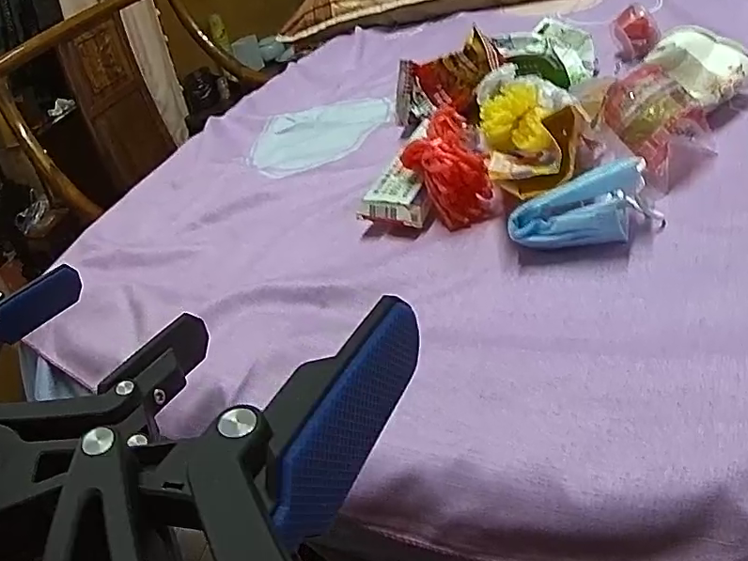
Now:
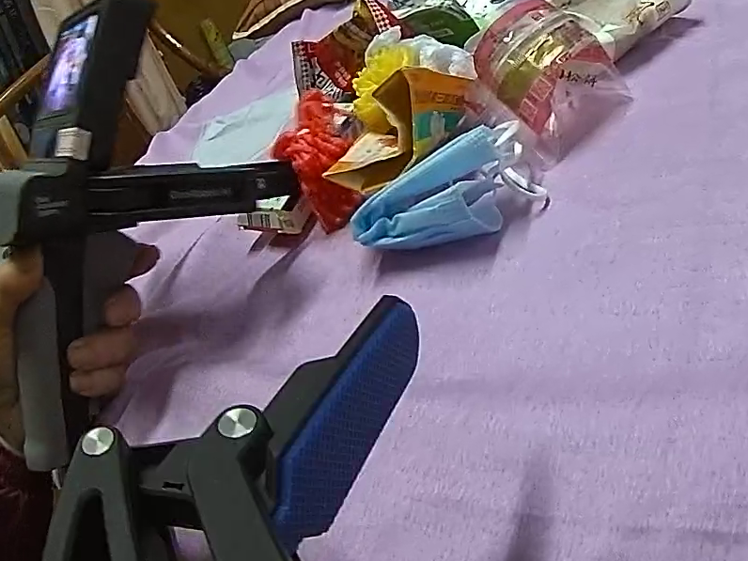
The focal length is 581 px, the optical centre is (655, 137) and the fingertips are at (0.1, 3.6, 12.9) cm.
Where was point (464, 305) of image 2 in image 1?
[611, 292]
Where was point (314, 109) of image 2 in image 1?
[450, 124]
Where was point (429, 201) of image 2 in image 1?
[582, 210]
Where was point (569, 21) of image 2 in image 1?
[680, 87]
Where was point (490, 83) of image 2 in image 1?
[615, 126]
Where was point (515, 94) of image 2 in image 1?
[637, 137]
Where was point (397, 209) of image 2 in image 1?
[552, 213]
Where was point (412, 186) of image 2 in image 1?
[567, 197]
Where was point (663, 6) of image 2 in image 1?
[738, 83]
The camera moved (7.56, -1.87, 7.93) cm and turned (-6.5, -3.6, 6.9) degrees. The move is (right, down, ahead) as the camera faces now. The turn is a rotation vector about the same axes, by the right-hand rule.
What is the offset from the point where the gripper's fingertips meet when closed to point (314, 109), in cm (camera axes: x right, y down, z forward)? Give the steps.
Match in image 1: (450, 124)
Lens distortion: too large to triangulate
Depth by eye ≈ 28.0 cm
Right of the camera ≈ -18.8 cm
Down from the camera ≈ -1.6 cm
From the fingertips = (right, down, depth) − fingertips = (-18.8, -1.6, 28.0) − (0.1, 3.6, 12.9) = (-18.9, -5.2, 15.1) cm
Is that point where the fingertips would close? no
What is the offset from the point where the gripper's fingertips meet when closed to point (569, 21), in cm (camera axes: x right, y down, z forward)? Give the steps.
Match in image 1: (680, 87)
Lens distortion: small
Without the rotation = (680, 87) rotated by (6.5, 3.6, -6.9) degrees = (707, 14)
Disparity in x = 707 − 569 = 138 px
Pixels from centre = 707 − 655 = 52 px
Depth = (focal length × move right − pixels from centre × move ahead) / disparity = (581 × 7.56 − 52 × 7.93) / 138 = (4392.36 − 412.36) / 138 = 3980 / 138 = 28.8 cm
Right of the camera ≈ -4.3 cm
Down from the camera ≈ -5.9 cm
From the fingertips = (right, down, depth) − fingertips = (-4.3, -5.9, 28.8) − (0.1, 3.6, 12.9) = (-4.4, -9.5, 15.9) cm
Is that point where the fingertips would close? no
